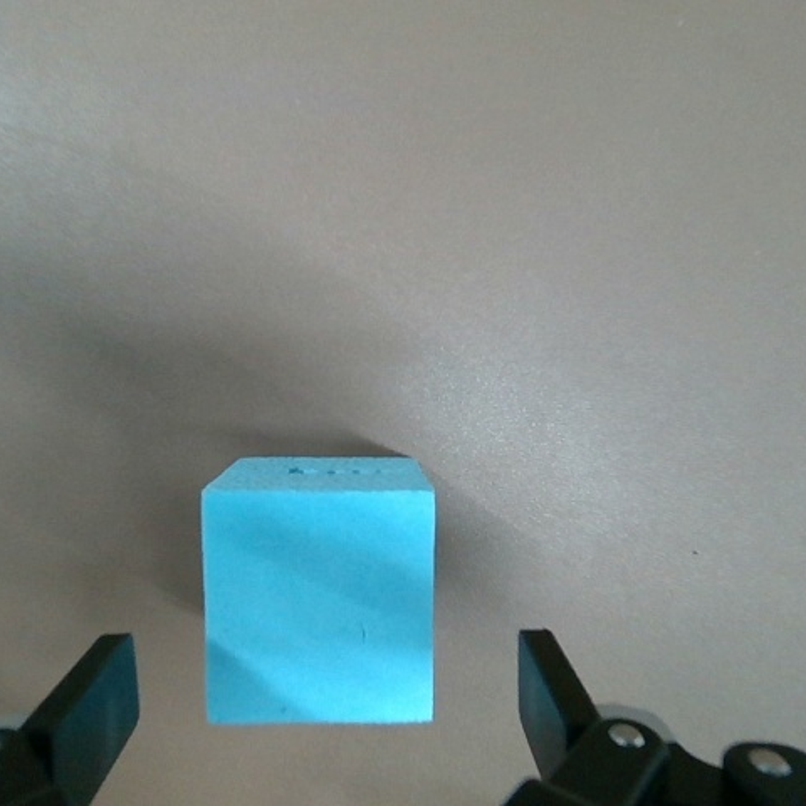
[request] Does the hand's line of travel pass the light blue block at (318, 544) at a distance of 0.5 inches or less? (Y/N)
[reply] N
